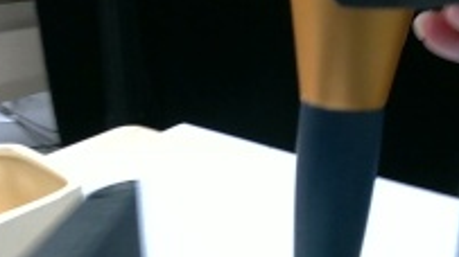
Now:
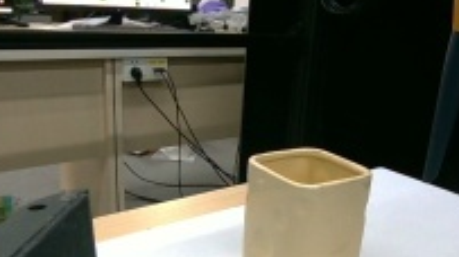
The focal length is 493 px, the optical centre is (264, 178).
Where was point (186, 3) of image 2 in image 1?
out of view
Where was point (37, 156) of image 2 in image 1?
out of view
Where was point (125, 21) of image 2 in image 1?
out of view
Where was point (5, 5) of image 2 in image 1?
out of view
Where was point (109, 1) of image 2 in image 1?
out of view
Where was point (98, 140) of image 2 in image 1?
out of view
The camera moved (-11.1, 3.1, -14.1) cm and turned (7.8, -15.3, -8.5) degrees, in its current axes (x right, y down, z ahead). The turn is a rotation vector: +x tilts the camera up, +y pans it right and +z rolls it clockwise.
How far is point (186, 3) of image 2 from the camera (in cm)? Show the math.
In image 1: out of view, so can't triangulate
Estimated depth: about 198.8 cm
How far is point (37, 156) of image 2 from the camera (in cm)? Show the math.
In image 1: out of view, so can't triangulate
Estimated depth: about 157.5 cm
